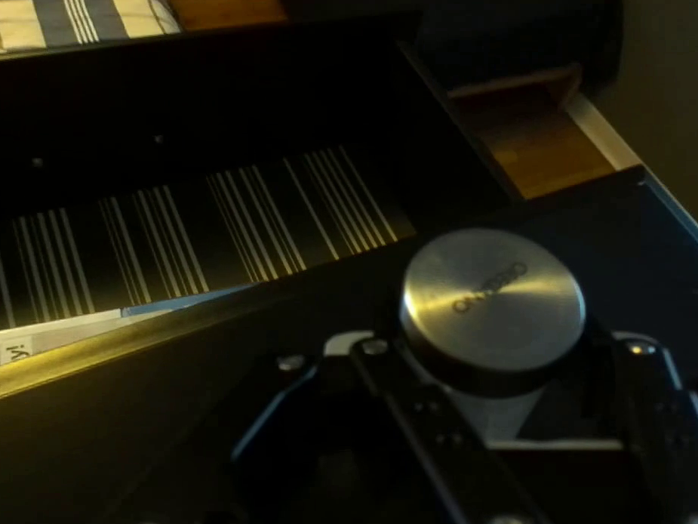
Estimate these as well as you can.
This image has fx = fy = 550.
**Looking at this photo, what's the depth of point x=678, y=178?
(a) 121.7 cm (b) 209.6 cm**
b

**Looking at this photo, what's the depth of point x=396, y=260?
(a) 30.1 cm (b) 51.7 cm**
a

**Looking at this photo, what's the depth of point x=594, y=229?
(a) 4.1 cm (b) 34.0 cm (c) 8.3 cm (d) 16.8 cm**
b

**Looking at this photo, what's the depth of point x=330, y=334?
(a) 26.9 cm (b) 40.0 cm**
a

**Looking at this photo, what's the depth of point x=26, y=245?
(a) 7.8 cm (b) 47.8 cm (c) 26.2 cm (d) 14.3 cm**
b

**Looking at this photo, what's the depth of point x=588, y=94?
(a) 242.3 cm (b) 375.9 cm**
a

